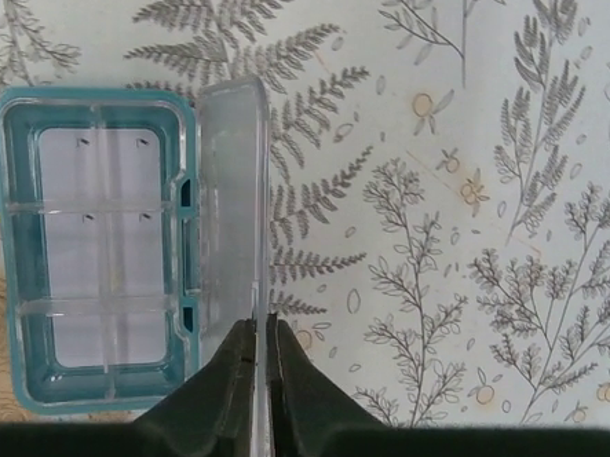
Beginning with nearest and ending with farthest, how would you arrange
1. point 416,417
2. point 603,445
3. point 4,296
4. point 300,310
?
point 603,445 < point 4,296 < point 300,310 < point 416,417

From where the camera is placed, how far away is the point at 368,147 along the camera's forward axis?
0.710 feet

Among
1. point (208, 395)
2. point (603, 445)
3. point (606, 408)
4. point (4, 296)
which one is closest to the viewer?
point (603, 445)

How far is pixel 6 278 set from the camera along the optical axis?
0.19m

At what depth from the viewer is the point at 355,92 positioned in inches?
8.31

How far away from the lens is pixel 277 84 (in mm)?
203

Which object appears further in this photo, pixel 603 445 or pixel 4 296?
pixel 4 296

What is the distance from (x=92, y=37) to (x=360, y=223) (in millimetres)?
120

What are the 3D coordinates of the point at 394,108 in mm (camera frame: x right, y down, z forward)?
(34, -46, 216)

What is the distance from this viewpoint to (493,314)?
244mm

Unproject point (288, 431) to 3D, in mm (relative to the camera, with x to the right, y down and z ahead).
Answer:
(-2, 28, 74)

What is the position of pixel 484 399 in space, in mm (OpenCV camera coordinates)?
(83, 80, 251)

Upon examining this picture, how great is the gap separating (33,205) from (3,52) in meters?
0.05

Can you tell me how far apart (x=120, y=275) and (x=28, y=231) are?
0.04 metres

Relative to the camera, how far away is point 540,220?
0.791ft

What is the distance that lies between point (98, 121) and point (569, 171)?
0.633ft

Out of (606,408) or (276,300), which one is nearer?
(276,300)

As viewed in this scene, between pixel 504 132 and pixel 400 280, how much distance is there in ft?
0.24

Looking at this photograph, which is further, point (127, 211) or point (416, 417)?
point (416, 417)

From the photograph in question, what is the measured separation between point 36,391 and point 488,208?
19.2 centimetres

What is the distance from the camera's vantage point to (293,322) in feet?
0.73

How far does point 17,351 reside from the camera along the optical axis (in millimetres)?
187

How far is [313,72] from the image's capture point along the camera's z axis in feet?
0.68
